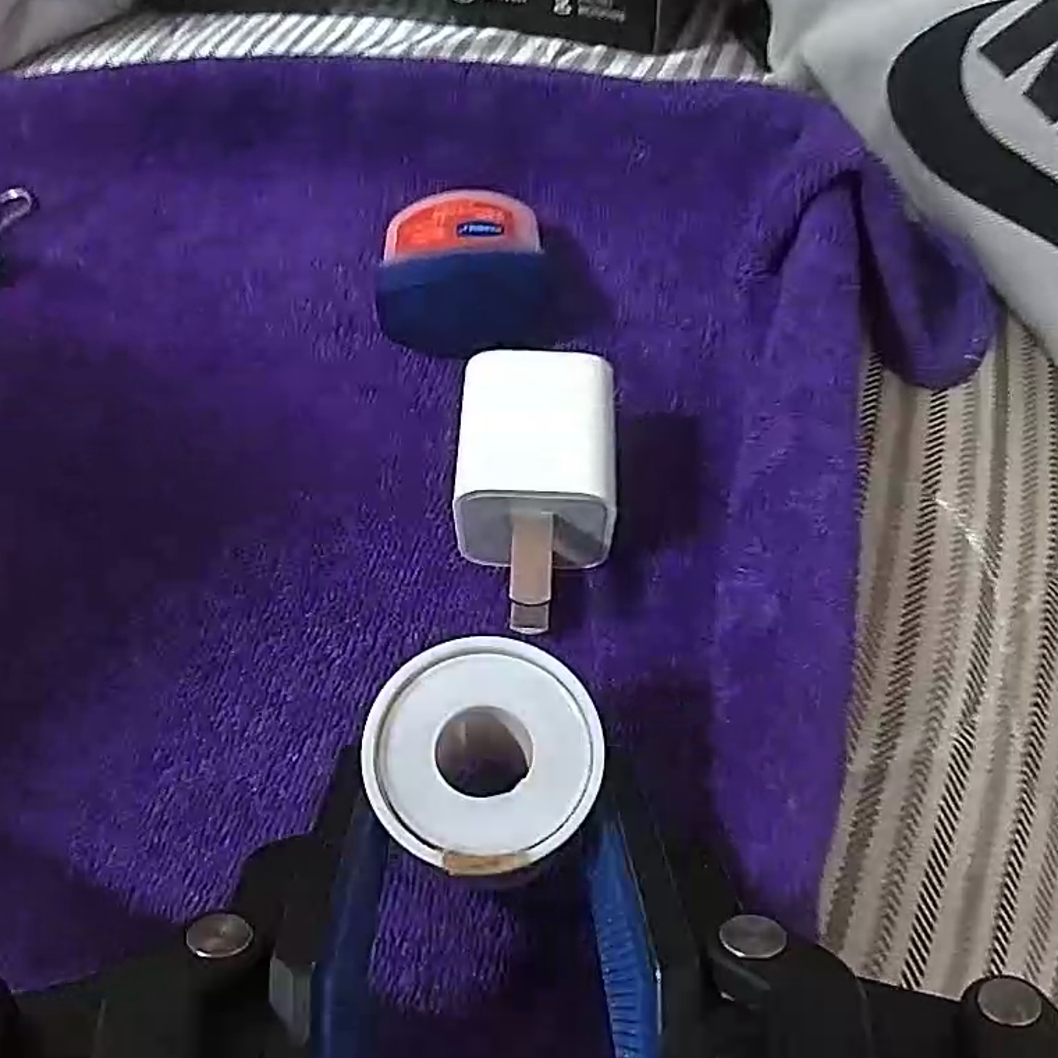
For the white tape roll, the width is 1.1 inches.
The camera sees the white charger plug at a depth of 5.2 inches.
Of the white tape roll and the towel, the more remote from the camera is the towel.
